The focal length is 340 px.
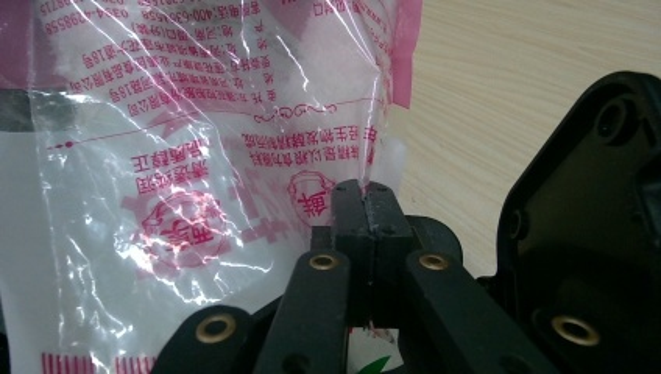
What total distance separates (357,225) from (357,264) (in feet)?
0.033

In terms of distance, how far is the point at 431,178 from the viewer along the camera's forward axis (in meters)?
0.252

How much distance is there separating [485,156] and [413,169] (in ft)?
0.175

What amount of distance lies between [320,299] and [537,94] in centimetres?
29.2

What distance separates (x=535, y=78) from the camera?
0.287 metres

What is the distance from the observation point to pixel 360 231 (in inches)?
3.28

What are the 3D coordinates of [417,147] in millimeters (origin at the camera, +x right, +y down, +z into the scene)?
(70, -32, 272)

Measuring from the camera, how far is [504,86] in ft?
0.949

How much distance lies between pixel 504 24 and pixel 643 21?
110 mm

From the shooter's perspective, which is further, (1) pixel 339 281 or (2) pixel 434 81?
(2) pixel 434 81

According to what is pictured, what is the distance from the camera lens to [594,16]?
1.037 feet

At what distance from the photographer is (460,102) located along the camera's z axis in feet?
0.951

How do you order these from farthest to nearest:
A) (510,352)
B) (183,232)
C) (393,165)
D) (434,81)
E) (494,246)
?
(434,81), (393,165), (494,246), (183,232), (510,352)

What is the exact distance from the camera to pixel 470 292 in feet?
0.204

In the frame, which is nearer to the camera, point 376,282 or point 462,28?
point 376,282

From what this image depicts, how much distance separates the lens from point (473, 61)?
1.039ft

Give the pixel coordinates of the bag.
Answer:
(180, 179)

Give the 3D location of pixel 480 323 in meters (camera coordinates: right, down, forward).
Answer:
(0.024, 0.022, 0.054)
